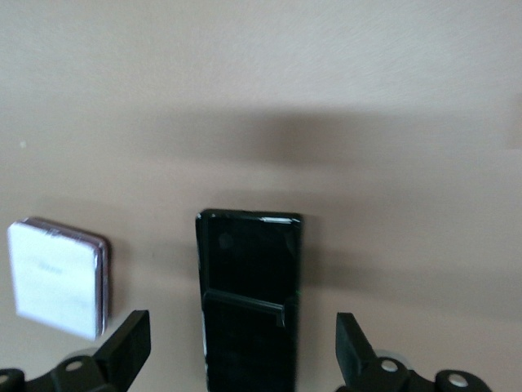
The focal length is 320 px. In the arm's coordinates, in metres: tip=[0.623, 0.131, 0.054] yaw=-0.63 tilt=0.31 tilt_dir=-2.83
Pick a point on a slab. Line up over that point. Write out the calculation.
Slab: pixel (249, 287)
Going straight down, the gripper lands at: (261, 269)
Offset right in the image ≈ -0.009 m
Offset up in the image ≈ -0.014 m
Image right, in the arm's axes = (cos(yaw), sin(yaw)) = (cos(-0.63), sin(-0.63)) = (0.808, -0.589)
Image up, in the arm's axes = (-sin(yaw), cos(yaw)) = (0.589, 0.808)
Move = offset right × image right + offset up × image up = -0.009 × (0.808, -0.589) + (-0.014) × (0.589, 0.808) = (-0.016, -0.006) m
Goal = tip + move = (0.623, 0.131) + (-0.016, -0.006) = (0.607, 0.125) m
Length of the move = √((-0.016)² + (-0.006)²) = 0.017 m
Lined up before the move (within 0.02 m)? 0.017 < 0.02, so yes
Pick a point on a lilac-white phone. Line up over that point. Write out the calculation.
Lilac-white phone: pixel (57, 287)
Going straight down, the gripper lands at: (261, 269)
Offset right in the image ≈ -0.158 m
Offset up in the image ≈ -0.026 m
Image right, in the arm's axes = (cos(yaw), sin(yaw)) = (cos(-0.63), sin(-0.63)) = (0.808, -0.589)
Image up, in the arm's axes = (-sin(yaw), cos(yaw)) = (0.589, 0.808)
Move = offset right × image right + offset up × image up = -0.158 × (0.808, -0.589) + (-0.026) × (0.589, 0.808) = (-0.143, 0.072) m
Goal = tip + move = (0.623, 0.131) + (-0.143, 0.072) = (0.480, 0.203) m
Length of the move = √((-0.143)² + 0.072²) = 0.160 m
Lined up before the move (within 0.02 m)? 0.160 ≥ 0.02, so no
